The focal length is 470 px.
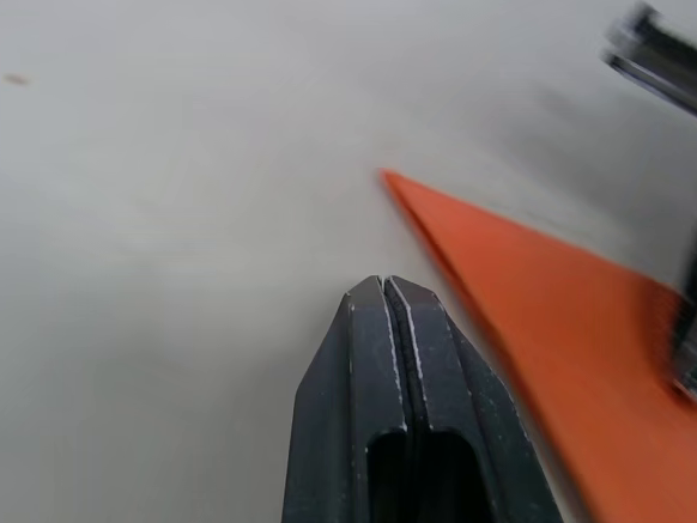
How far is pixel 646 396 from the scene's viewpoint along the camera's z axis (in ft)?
0.311

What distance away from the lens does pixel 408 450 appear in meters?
0.059

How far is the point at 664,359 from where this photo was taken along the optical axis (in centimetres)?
10.1

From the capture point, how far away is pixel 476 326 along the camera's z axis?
0.101 meters

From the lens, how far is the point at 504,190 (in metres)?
0.130

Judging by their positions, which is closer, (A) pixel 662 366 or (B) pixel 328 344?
(B) pixel 328 344

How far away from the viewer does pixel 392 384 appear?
6.3cm

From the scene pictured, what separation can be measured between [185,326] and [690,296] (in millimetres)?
109

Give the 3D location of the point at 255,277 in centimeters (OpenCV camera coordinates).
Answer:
(-2.1, 0.3, 10.5)

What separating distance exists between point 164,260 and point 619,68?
0.127 metres

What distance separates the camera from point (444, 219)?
119mm

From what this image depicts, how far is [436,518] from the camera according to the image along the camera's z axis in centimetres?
6.0

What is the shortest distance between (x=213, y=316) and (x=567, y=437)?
0.073 metres

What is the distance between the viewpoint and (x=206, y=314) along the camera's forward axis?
98 mm

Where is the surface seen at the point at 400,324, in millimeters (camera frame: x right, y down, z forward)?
(8, 10, 73)

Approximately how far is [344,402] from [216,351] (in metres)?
0.040

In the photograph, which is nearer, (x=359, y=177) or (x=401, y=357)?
(x=401, y=357)

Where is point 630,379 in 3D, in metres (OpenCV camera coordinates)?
(0.058, 0.024, 0.096)

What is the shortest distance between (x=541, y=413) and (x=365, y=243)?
0.053m

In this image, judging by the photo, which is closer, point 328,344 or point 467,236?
point 328,344
